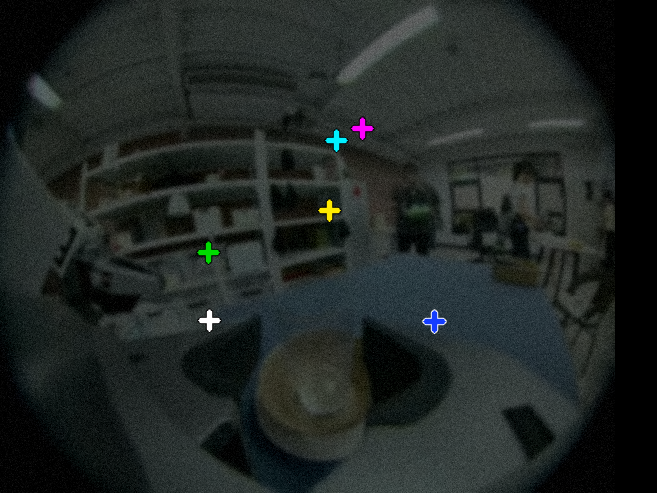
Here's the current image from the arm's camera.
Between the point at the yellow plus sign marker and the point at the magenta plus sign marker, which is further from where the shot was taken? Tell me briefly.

the point at the magenta plus sign marker

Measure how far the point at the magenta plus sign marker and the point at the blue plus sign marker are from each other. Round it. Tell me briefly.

Looks like 3.58 m.

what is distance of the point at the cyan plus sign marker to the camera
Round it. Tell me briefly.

Somewhere near 2.30 m.

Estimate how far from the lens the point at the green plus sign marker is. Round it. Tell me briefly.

About 1.05 m from the camera.

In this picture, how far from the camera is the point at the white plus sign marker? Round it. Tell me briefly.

Close to 1.16 m.

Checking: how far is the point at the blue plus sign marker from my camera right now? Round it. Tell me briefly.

Approximately 0.21 m.

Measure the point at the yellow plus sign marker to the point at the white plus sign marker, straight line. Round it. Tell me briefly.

Around 2.00 m.

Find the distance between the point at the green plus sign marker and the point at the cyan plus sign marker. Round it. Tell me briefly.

Best guess: 2.69 m.

